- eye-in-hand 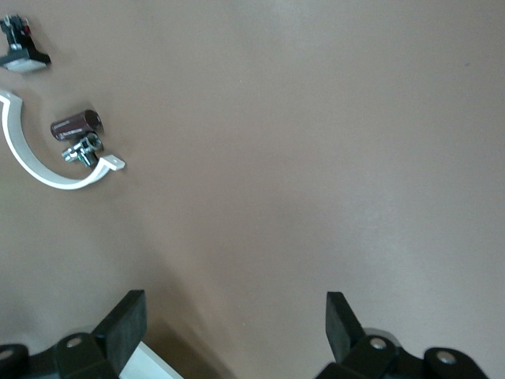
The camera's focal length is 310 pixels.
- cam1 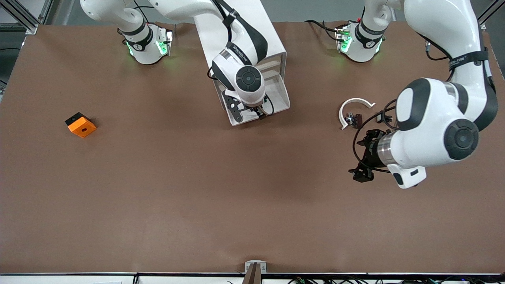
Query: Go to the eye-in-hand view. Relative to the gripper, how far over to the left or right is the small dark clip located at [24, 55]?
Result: 286 millimetres left
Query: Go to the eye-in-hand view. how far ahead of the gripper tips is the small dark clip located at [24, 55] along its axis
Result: 244 millimetres
